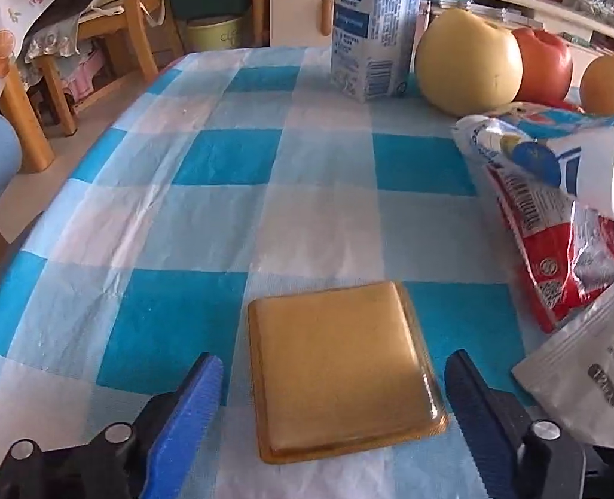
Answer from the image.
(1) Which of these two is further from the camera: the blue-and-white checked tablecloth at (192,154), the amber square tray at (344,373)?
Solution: blue-and-white checked tablecloth
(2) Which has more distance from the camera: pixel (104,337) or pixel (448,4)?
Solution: pixel (448,4)
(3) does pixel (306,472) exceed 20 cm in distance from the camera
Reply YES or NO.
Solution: NO
